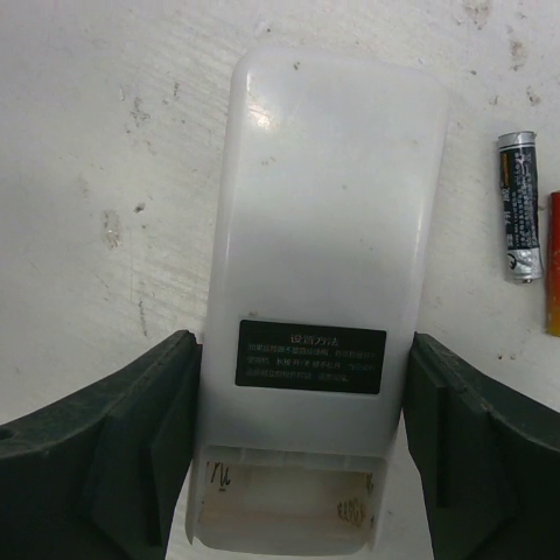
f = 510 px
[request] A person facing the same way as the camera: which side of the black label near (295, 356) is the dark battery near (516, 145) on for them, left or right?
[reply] right
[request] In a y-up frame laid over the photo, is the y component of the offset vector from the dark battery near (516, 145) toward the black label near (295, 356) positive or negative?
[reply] negative
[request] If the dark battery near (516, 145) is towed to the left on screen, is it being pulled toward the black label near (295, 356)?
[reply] yes
